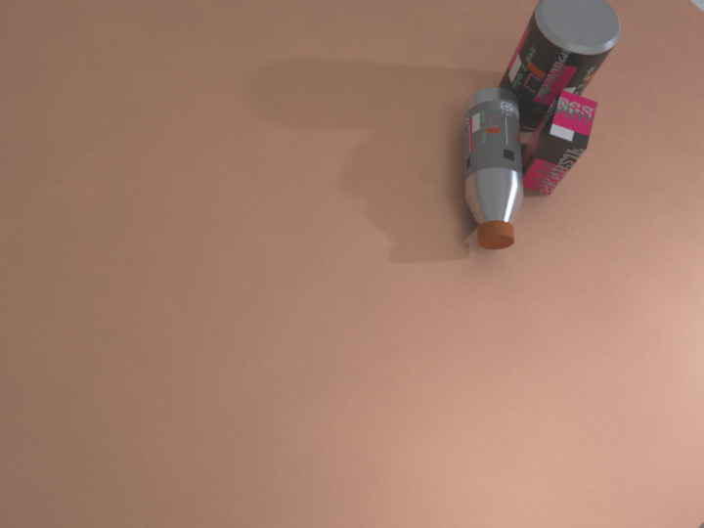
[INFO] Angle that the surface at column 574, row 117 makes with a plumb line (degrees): 90
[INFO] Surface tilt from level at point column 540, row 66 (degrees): 90
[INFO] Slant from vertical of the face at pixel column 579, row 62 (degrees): 0
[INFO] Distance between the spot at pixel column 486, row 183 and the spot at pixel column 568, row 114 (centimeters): 9
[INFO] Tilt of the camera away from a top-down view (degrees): 24
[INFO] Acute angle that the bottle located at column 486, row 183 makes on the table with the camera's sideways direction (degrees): 86
